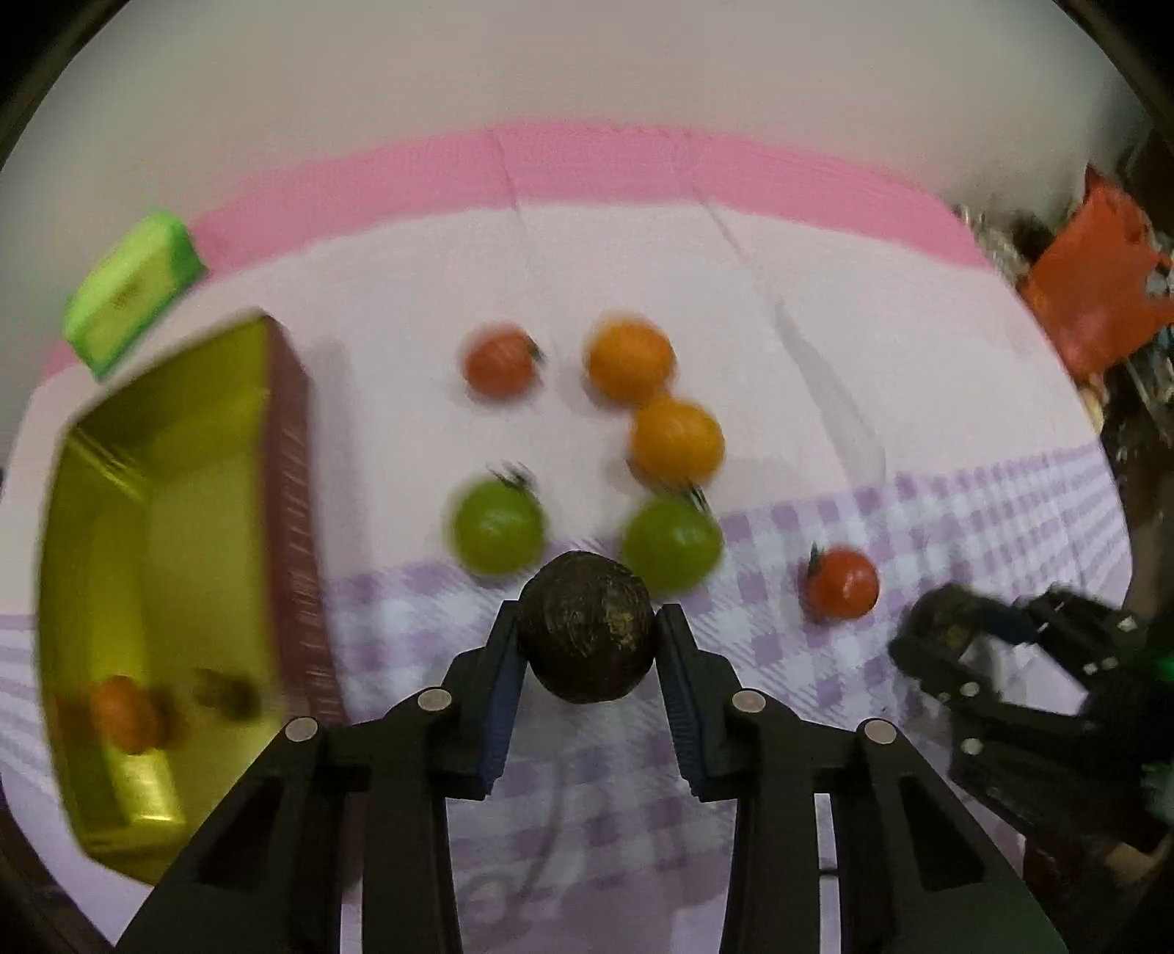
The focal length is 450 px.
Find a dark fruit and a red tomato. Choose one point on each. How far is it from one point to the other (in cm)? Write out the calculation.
Dark fruit: at (587, 637), depth ~ 10.3 cm
Red tomato: at (499, 360), depth ~ 18.2 cm
Offset in the image plane ~ 9.7 cm
Depth offset = 18.2 - 10.3 = 7.9 cm
Total distance = sqrt(offset in the image plane**2 + depth offset**2) = sqrt(9.7**2 + 7.9**2) = 12.5 cm
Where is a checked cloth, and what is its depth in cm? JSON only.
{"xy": [771, 646], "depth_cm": 16.5}
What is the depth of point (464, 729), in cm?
7.4
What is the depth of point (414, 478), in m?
0.182
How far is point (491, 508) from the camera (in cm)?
14.5
